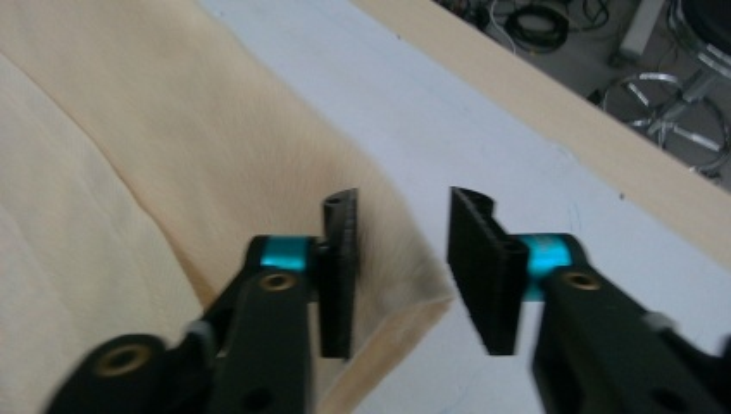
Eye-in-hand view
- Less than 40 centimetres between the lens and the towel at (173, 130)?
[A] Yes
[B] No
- A
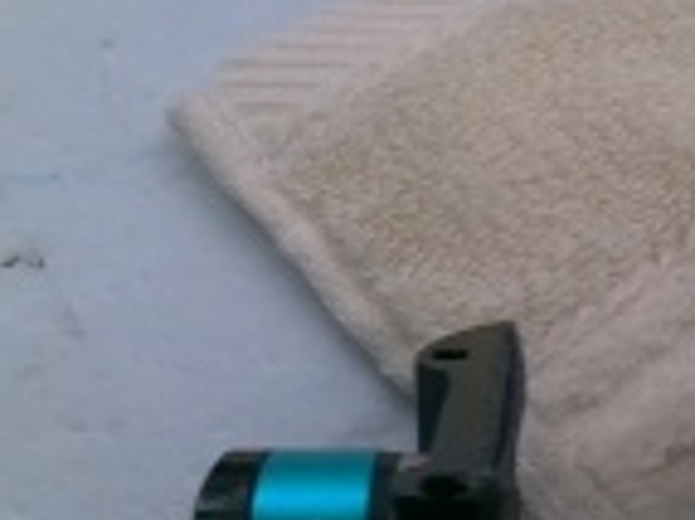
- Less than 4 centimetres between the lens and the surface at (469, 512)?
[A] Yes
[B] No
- B
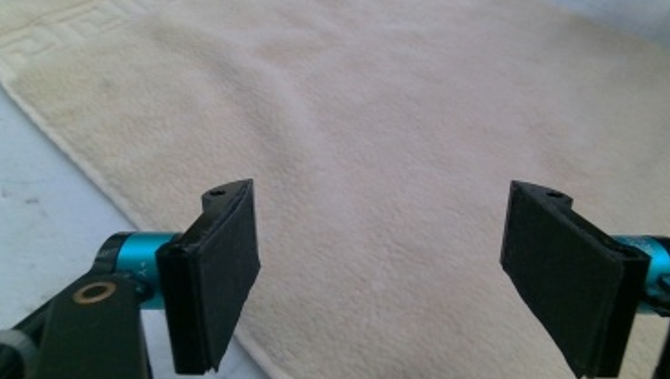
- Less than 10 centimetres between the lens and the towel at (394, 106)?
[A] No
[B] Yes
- A
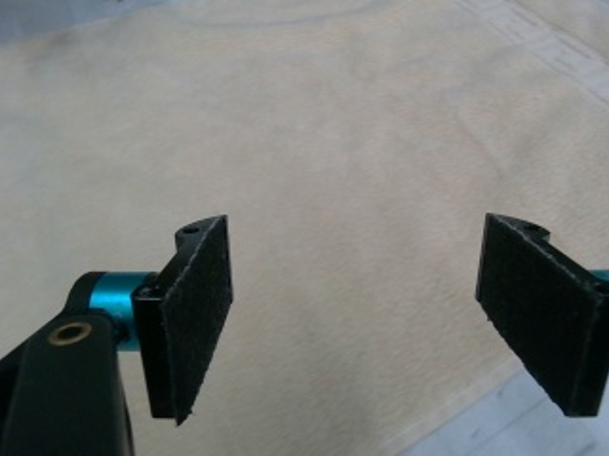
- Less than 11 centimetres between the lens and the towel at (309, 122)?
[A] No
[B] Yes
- A
